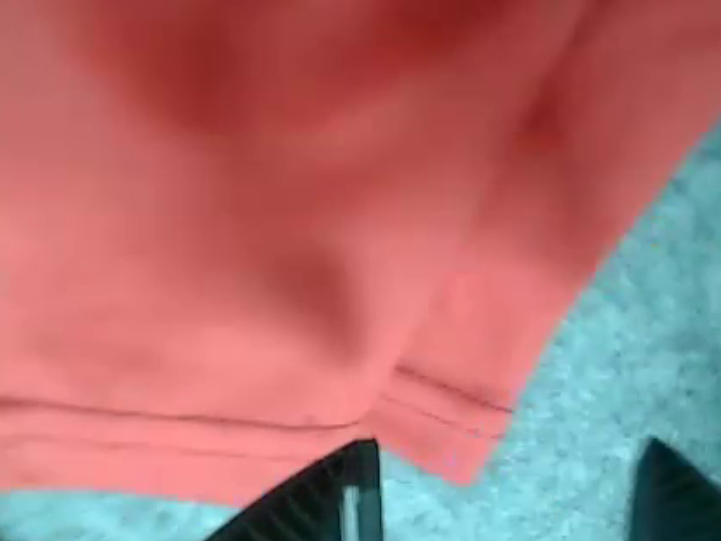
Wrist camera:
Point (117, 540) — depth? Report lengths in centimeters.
17.2 centimeters.
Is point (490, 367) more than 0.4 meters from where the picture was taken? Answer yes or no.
No.
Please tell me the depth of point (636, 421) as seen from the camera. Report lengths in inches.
6.7 inches.
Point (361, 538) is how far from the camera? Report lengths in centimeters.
11.7 centimeters.
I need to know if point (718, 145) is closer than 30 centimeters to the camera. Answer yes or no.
Yes.
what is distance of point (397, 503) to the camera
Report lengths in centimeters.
17.6 centimeters.
